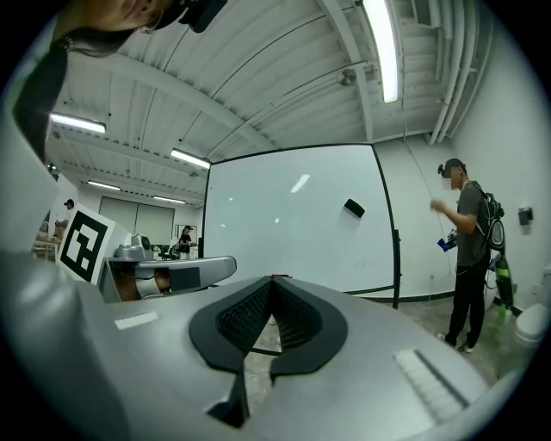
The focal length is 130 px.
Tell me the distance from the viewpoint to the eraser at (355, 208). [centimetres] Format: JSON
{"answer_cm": 58.8}
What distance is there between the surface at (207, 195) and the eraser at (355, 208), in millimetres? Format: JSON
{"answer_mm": 870}
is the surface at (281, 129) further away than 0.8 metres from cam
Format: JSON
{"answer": true}
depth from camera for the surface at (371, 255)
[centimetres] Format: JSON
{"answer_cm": 54.1}
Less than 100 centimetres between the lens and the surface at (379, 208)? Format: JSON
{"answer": true}
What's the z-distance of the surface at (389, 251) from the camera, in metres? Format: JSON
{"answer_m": 0.520}
